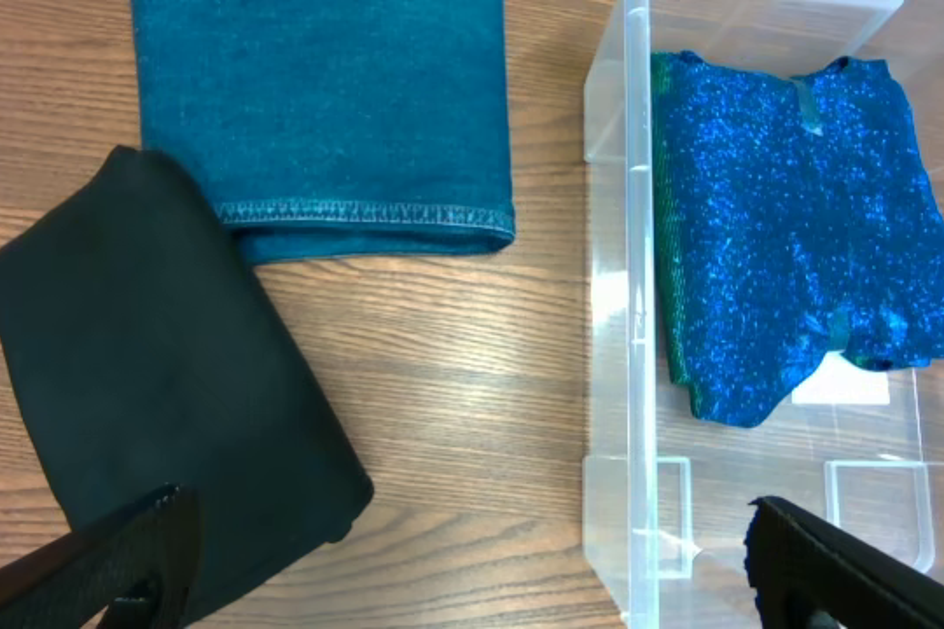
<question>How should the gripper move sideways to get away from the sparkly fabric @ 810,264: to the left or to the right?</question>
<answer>Left.</answer>
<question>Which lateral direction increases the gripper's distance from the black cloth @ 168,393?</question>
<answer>Right.</answer>
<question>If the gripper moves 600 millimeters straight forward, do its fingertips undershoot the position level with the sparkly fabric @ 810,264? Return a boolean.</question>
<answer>False</answer>
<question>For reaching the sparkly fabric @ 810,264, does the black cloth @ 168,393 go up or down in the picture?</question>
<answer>Up.</answer>
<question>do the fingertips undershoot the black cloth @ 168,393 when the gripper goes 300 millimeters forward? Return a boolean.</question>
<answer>False</answer>
